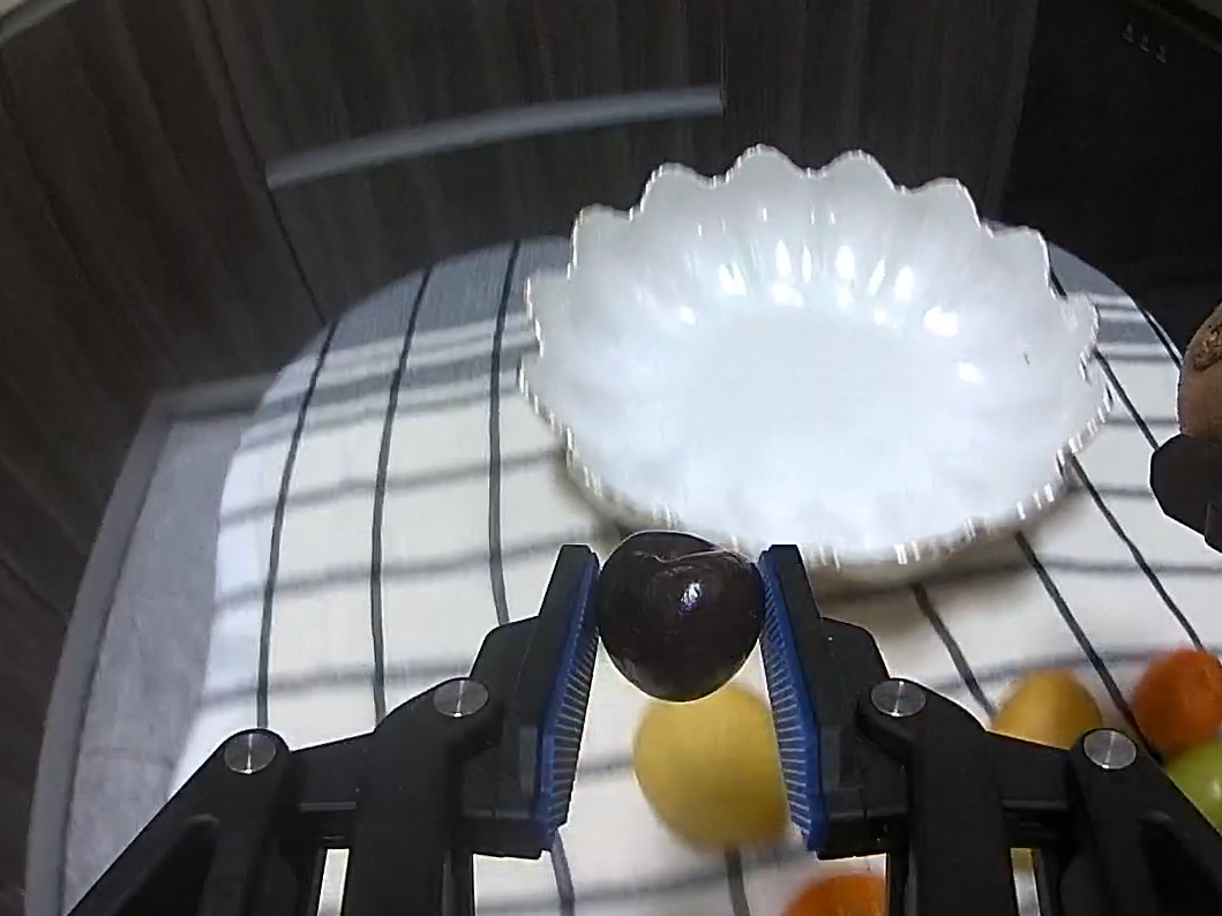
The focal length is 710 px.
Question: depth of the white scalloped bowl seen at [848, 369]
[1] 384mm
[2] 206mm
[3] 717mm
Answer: [1]

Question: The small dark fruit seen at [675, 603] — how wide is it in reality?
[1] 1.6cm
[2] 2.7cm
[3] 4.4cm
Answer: [2]

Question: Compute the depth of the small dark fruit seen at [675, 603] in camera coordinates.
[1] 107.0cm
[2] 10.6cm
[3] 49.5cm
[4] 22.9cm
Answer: [2]

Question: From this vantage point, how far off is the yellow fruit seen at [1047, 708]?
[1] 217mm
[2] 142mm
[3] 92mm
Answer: [1]

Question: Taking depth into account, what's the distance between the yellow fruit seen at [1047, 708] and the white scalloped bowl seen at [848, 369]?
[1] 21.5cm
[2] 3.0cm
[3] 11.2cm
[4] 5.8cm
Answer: [1]

